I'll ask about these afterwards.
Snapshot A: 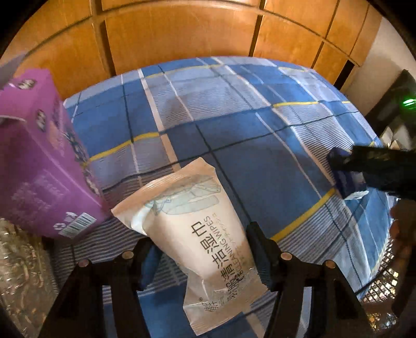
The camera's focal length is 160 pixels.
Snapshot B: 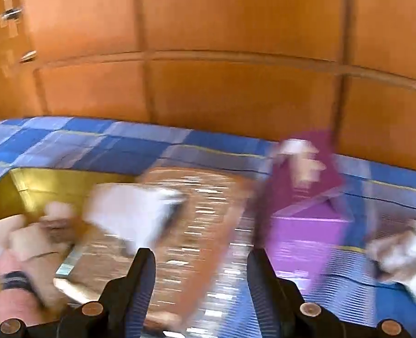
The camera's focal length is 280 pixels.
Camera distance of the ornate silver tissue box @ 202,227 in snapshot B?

212 mm

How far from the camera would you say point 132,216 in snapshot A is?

81 mm

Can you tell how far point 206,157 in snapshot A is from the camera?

167 mm

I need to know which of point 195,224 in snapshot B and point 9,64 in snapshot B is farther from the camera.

point 9,64 in snapshot B

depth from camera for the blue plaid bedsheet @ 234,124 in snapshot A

194 mm

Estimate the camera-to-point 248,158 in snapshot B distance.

478 mm

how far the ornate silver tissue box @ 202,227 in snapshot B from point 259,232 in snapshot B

71 mm

